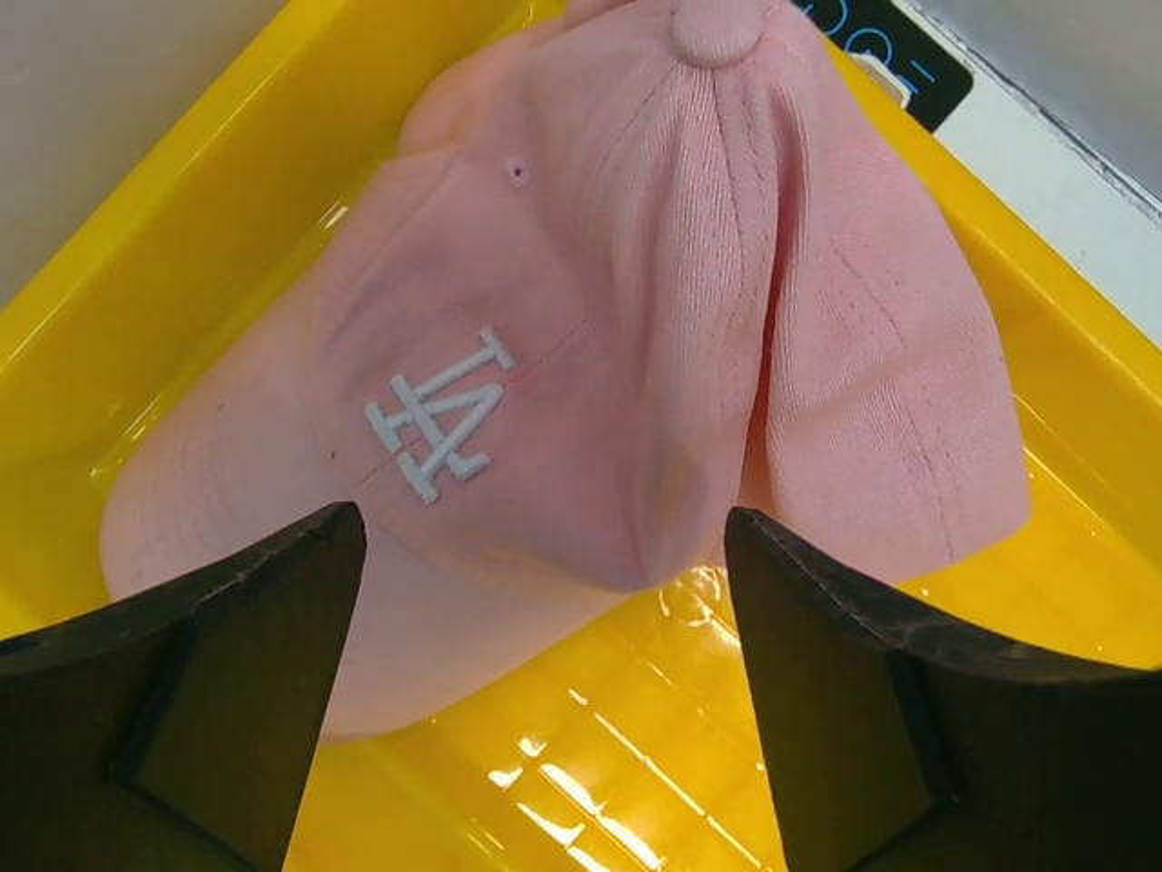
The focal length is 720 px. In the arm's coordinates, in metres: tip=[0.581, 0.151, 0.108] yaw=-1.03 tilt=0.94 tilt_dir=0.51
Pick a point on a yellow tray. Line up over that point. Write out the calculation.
Yellow tray: at (610, 754)
Where the gripper would land: (542, 517)
Offset right in the picture ≈ 0.023 m
Offset up in the picture ≈ -0.080 m
Picture right, in the arm's axes = (cos(yaw), sin(yaw)) = (cos(-1.03), sin(-1.03)) = (0.515, -0.857)
Picture up, in the arm's axes = (-sin(yaw), cos(yaw)) = (0.857, 0.515)
Move = offset right · picture right + offset up · picture up = 0.023 · (0.515, -0.857) + (-0.080) · (0.857, 0.515) = (-0.057, -0.061) m
New position = tip + move = (0.581, 0.151) + (-0.057, -0.061) = (0.524, 0.090) m
Length of the move = √((-0.057)² + (-0.061)²) = 0.083 m
Lined up already (within 0.02 m)? 0.083 ≥ 0.02, so no
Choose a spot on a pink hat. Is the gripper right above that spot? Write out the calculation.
Pink hat: at (643, 291)
Where the gripper would land: (542, 517)
Offset right in the picture ≈ 0.022 m
Offset up in the picture ≈ 0.050 m
Picture right, in the arm's axes = (cos(yaw), sin(yaw)) = (cos(-1.03), sin(-1.03)) = (0.515, -0.857)
Picture up, in the arm's axes = (-sin(yaw), cos(yaw)) = (0.857, 0.515)
Move = offset right · picture right + offset up · picture up = 0.022 · (0.515, -0.857) + 0.050 · (0.857, 0.515) = (0.054, 0.007) m
New position = tip + move = (0.581, 0.151) + (0.054, 0.007) = (0.635, 0.158) m
Length of the move = √(0.054² + 0.007²) = 0.054 m
Lined up (within 0.02 m)? 0.054 ≥ 0.02, so no
